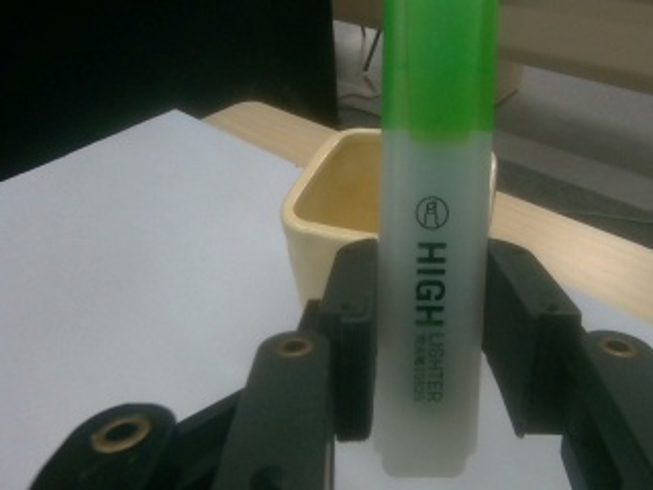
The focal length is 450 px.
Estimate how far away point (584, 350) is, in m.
0.068
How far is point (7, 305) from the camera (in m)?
0.288
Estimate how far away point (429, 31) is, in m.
0.082
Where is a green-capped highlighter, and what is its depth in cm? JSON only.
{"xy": [439, 31], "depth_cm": 8.2}
